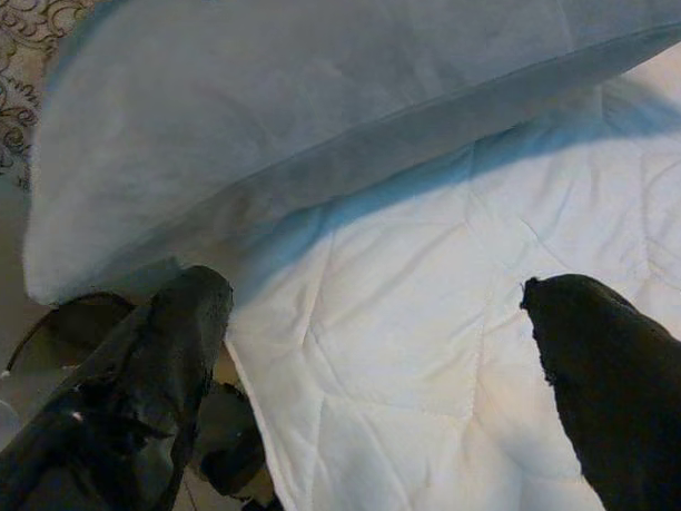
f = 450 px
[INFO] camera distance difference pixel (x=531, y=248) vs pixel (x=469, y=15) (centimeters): 5
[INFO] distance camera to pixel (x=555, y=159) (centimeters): 31
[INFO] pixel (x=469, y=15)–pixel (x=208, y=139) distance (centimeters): 15
